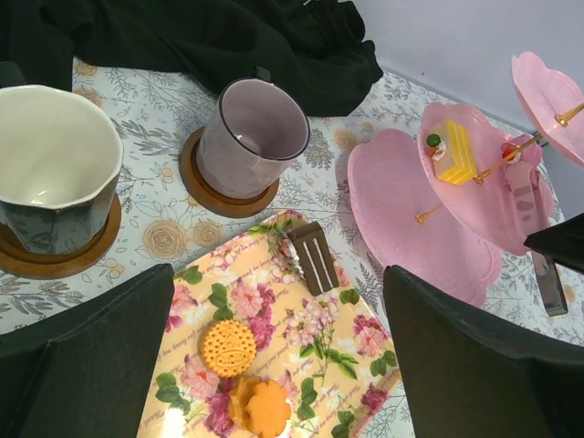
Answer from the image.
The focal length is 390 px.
Prompt: What's the depth of the point at (60, 64) in this frame?
Response: 34.3 centimetres

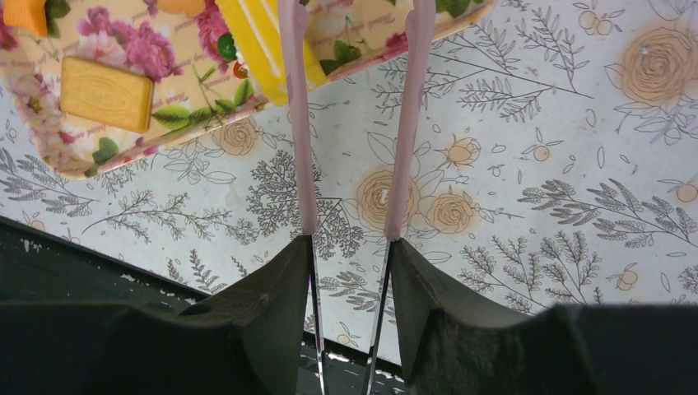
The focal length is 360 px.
Prompt: What's the depth of the point at (210, 142) in this frame?
Response: 23.2 centimetres

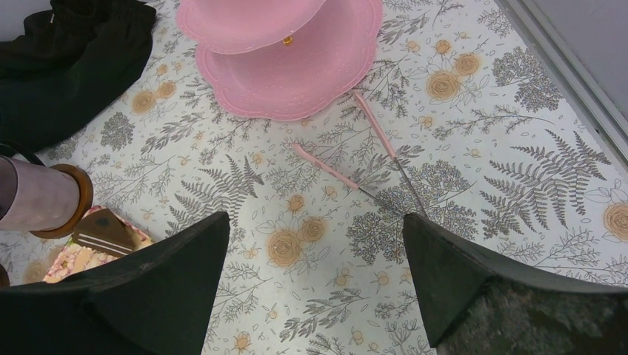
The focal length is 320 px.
Prompt: What's the depth of the point at (516, 44) in this frame?
Response: 39.1 centimetres

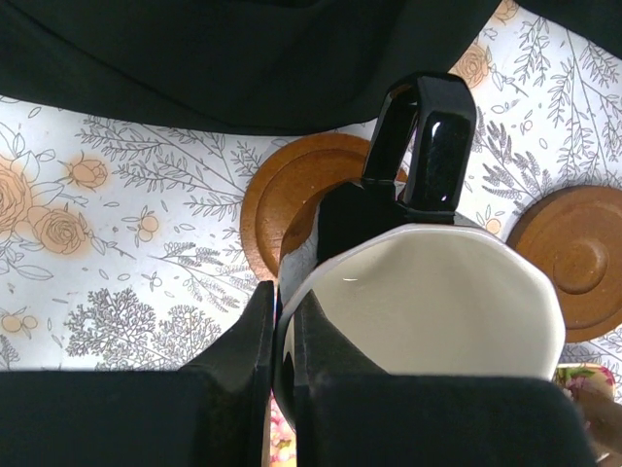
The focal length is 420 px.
Prompt: What's the depth of the point at (534, 256) in this frame?
Response: 28.0 centimetres

